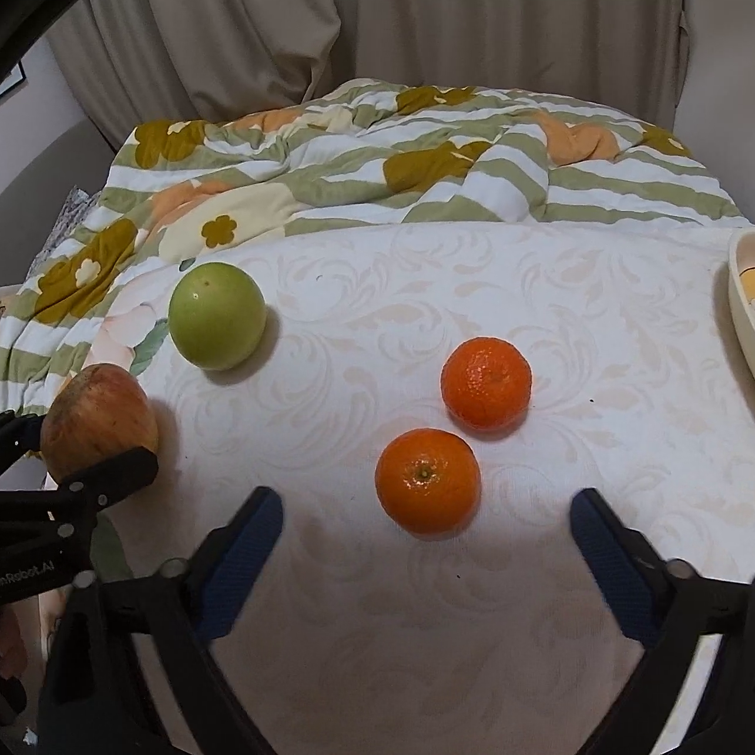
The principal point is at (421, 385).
[request] Where is the green apple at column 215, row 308 located with respect to the camera? Answer as x, y, z in centimetres, with axes x right, y up, z backward.
[reply] -9.5, 3.9, -14.2
[request] How is the mandarin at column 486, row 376 positioned relative to the camera? Give its x, y, z in centimetres, where the axes are x right, y up, z backward.
[reply] 2.2, 0.6, -12.9
